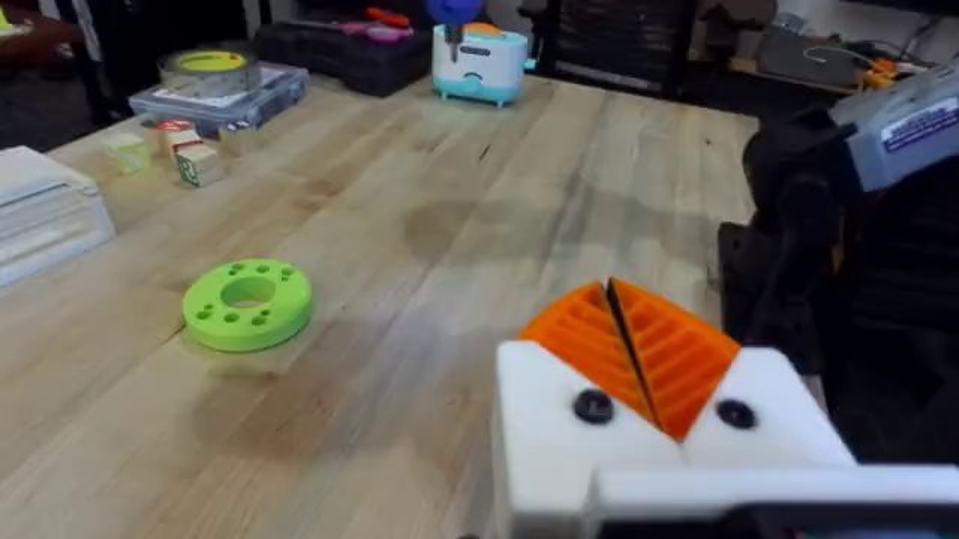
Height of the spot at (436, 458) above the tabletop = 0.0 inches
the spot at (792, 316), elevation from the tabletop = 1.2 inches
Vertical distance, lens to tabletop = 11.2 inches
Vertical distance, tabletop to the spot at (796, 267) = 2.6 inches
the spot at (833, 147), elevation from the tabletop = 5.9 inches
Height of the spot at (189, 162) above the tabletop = 1.0 inches
